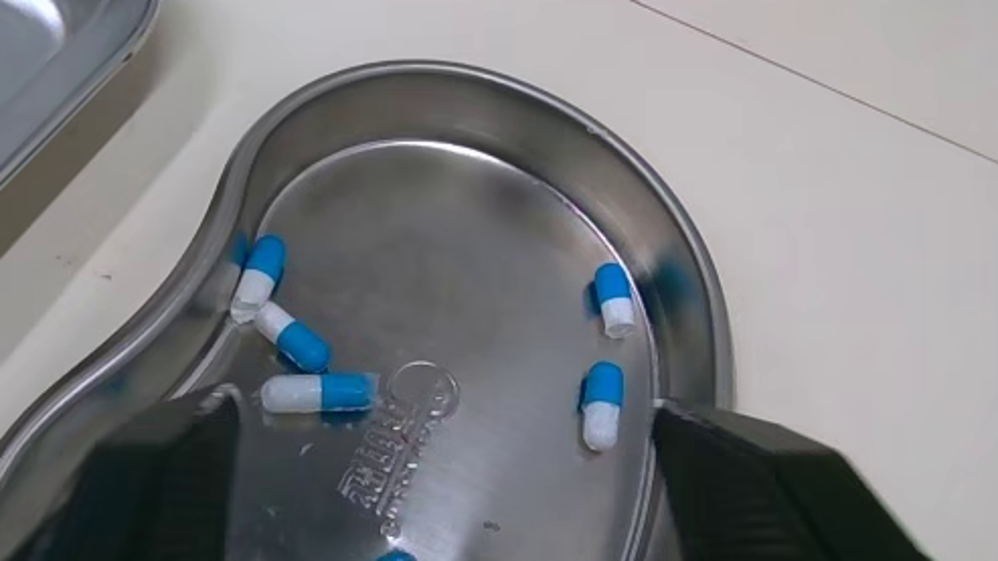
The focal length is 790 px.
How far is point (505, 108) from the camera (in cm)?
19.9
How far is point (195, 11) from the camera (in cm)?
22.1
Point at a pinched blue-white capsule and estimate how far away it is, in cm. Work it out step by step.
Pixel: (298, 343)
Endpoints: (261, 307), (324, 367)
Apparent span = √((324 − 261)² + (367 − 307)²) = 87 px
Real span ≈ 1.9 cm
Distance = focal length × real span ÷ apparent span = 790 × 1.9 ÷ 87 = 17.3 cm
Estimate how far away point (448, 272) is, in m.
0.195
